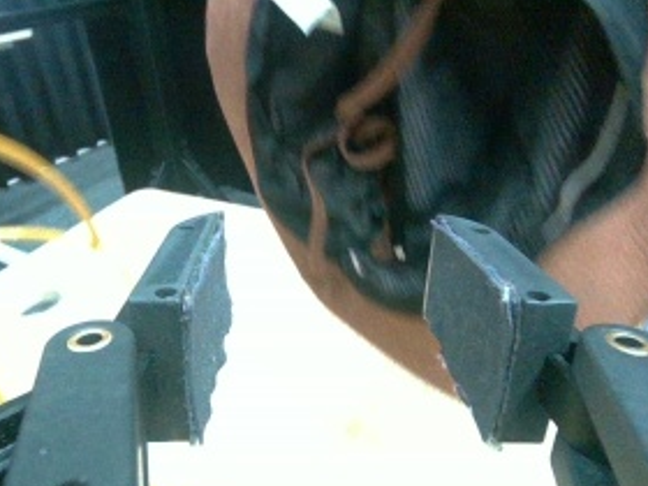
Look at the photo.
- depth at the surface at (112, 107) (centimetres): 145
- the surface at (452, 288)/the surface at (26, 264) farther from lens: surface at (26, 264)
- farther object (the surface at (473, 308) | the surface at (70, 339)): surface at (473, 308)
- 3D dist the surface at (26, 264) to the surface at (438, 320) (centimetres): 56
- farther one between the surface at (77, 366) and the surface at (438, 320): surface at (438, 320)
